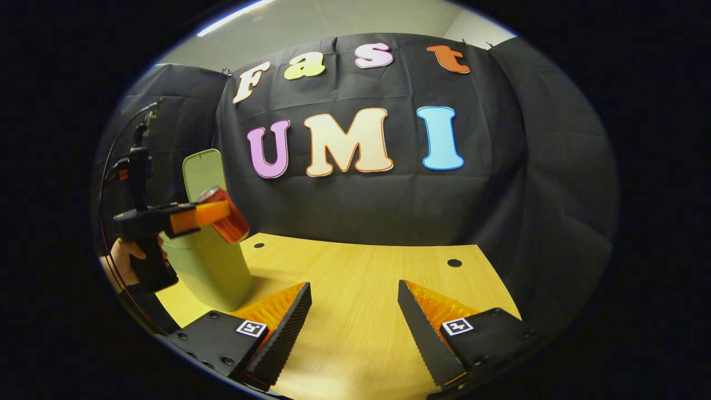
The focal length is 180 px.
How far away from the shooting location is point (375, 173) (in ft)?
2.202

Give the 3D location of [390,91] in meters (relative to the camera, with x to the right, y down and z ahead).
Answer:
(0.142, -0.530, 0.582)

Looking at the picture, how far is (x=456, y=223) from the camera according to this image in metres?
0.631

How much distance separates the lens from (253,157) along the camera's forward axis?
2.577 ft

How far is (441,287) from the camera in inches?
16.30

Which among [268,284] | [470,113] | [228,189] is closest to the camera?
[268,284]

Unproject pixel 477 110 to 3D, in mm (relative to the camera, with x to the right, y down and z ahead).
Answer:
(510, -448, 506)

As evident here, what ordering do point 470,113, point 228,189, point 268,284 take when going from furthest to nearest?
point 228,189 > point 470,113 > point 268,284

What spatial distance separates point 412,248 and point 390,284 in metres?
0.246

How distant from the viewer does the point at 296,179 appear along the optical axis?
2.483 ft

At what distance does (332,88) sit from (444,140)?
1.787 feet

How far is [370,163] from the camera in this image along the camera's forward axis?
66.6 cm

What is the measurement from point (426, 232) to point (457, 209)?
0.164 m

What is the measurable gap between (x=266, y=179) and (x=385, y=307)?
802mm

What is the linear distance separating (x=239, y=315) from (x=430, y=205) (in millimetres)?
682

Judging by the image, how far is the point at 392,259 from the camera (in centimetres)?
60.2

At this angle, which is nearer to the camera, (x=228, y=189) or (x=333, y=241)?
(x=333, y=241)

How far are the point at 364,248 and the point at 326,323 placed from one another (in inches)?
15.75

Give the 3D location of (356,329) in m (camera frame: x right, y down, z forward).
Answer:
(0.001, 0.321, 0.306)

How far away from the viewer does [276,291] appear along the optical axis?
0.433m

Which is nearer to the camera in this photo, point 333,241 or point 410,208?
point 410,208

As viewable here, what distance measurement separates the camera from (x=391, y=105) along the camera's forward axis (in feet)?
1.953
